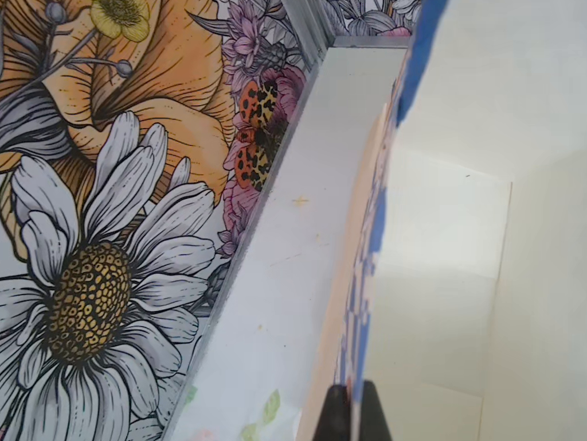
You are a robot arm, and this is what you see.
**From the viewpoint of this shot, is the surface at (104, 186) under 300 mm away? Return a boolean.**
False

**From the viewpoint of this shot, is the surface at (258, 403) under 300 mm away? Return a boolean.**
False

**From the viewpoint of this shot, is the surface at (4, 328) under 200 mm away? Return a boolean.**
False

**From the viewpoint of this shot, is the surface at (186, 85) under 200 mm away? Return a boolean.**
False

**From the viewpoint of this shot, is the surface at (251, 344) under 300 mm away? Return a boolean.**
False

